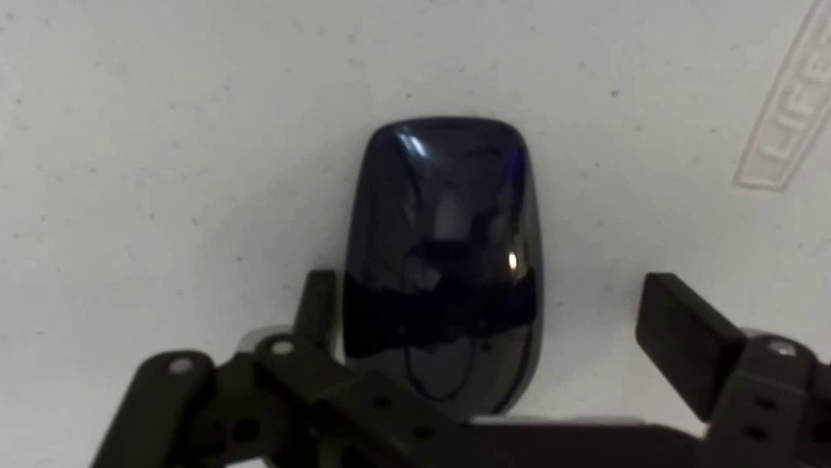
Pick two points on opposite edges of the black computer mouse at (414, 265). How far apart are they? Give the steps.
Physical size ≈ 5.0 cm
Opposite edges: (345, 263), (542, 271)
Apparent size = √((542 − 345)² + (271 − 263)²) = 197 px
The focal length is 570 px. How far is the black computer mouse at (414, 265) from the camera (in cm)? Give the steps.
Distance = focal length × physical size / apparent size = 570 × 5.0 / 197 = 14.5 cm
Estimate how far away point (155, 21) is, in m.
0.13
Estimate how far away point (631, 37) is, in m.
0.14
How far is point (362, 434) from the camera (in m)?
0.09
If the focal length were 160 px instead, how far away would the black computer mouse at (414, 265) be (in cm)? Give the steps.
Distance = focal length × physical size / apparent size = 160 × 5.0 / 197 = 4.1 cm
